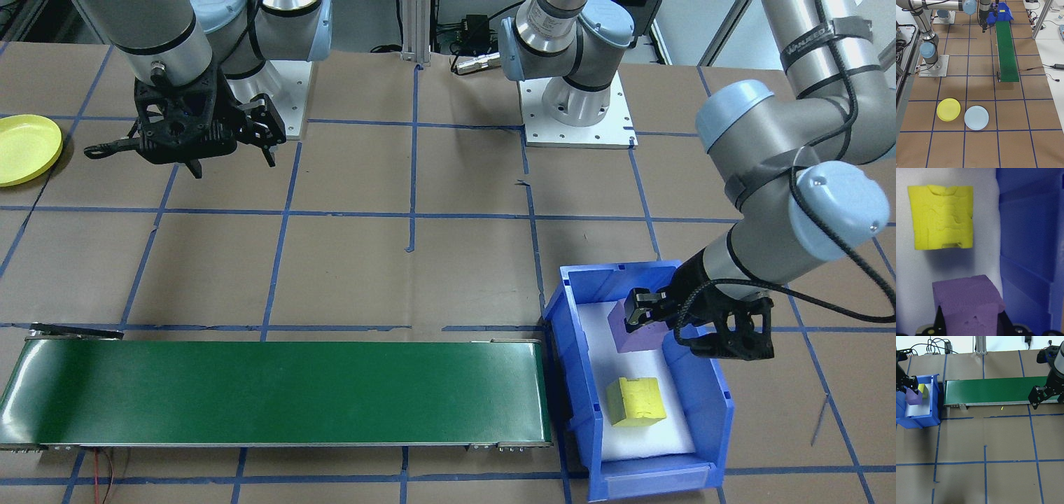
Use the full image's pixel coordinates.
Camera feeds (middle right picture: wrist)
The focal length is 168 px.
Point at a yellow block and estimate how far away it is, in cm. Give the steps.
Pixel: (942, 217)
Edges: (940, 185), (940, 248)
Size in the image = 248 − 185 = 63 px
Physical size ≈ 5.9 cm
Depth = focal length × physical size ÷ size in the image = 168 × 5.9 ÷ 63 = 15.7 cm
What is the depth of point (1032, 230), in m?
0.161
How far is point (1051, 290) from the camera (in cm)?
14.4
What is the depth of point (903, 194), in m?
0.204
